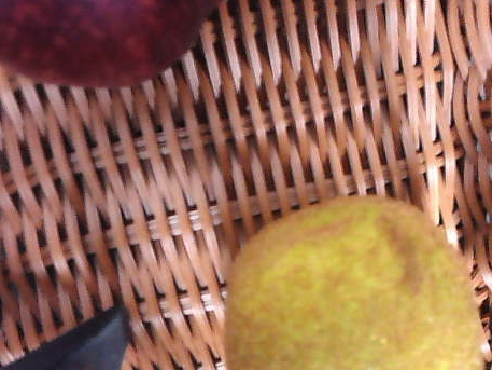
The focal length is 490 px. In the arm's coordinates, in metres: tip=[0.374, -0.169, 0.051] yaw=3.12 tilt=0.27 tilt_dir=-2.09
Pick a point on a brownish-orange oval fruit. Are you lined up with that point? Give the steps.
Brownish-orange oval fruit: pixel (354, 330)
Going straight down, the gripper lands at: (315, 315)
Gap right in the image ~ 0.003 m
Gap up in the image ~ 0.008 m, ignoring height (the point only appears below the landing spot because of the viewpoint)
Image right, in the arm's axes = (cos(yaw), sin(yaw)) = (cos(3.12), sin(3.12)) = (-1.000, 0.022)
Image up, in the arm's axes = (-sin(yaw), cos(yaw)) = (-0.022, -1.000)
Move = gap right * image right + gap up * image up = 0.003 * (-1.000, 0.022) + 0.008 * (-0.022, -1.000) = (-0.003, -0.008) m
Target = tip + move = (0.374, -0.169) + (-0.003, -0.008) = (0.371, -0.177) m
Length of the move = sqrt((-0.003)**2 + (-0.008)**2) = 0.009 m
Lined up (within 0.02 m)? 0.009 < 0.02, so yes
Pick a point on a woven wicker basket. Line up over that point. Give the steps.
Woven wicker basket: pixel (390, 112)
Going straight down, the gripper lands at: (315, 315)
Gap right in the image ~ 0.023 m
Gap up in the image ~ 0.052 m
Image right, in the arm's axes = (cos(yaw), sin(yaw)) = (cos(3.12), sin(3.12)) = (-1.000, 0.022)
Image up, in the arm's axes = (-sin(yaw), cos(yaw)) = (-0.022, -1.000)
Move = gap right * image right + gap up * image up = 0.023 * (-1.000, 0.022) + 0.052 * (-0.022, -1.000) = (-0.024, -0.051) m
Target = tip + move = (0.374, -0.169) + (-0.024, -0.051) = (0.350, -0.220) m
Length of the move = sqrt((-0.024)**2 + (-0.051)**2) = 0.056 m
Lined up before the move (within 0.02 m)? 0.056 >= 0.02, so no
